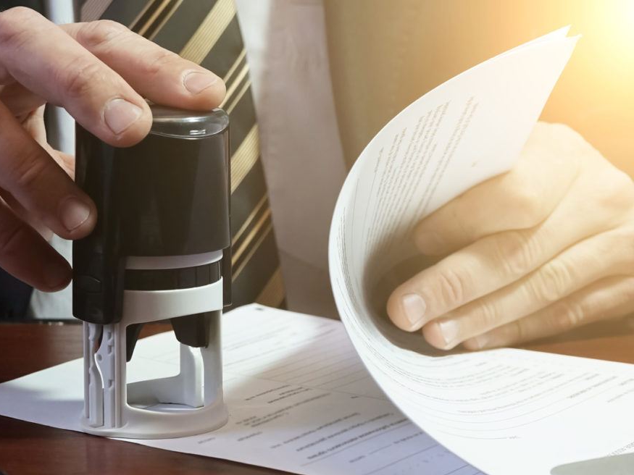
Of the spot at column 460, row 303 and the self-inking rubber stamp seen at column 156, row 272, the one farther from the camera is the spot at column 460, row 303.
The z-distance from the camera to the white document seen at column 274, row 408 is 33cm.
From the lens, the spot at column 101, row 241 is about 30cm away.
Relative to the camera, the spot at column 34, row 267 sits at a depth of 34cm.
Seen from the camera, the spot at column 503, row 223 lies at a depth of 41cm.
distance from the white document seen at column 274, row 408 to the self-inking rubber stamp seen at column 156, row 272 is roughly 6cm
